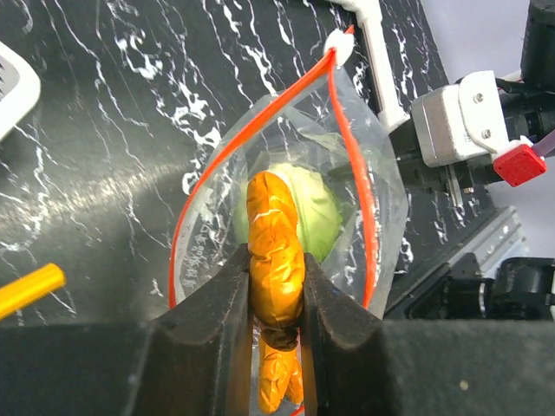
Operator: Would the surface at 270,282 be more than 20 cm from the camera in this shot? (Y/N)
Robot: N
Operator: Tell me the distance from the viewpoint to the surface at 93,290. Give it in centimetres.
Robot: ~28.7 cm
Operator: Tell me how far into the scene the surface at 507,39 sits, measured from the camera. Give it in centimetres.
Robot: ~62.2 cm
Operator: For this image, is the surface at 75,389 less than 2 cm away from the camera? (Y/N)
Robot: N
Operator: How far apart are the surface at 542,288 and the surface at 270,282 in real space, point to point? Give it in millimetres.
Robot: ~443 mm
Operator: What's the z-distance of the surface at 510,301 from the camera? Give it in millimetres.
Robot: ~435 mm
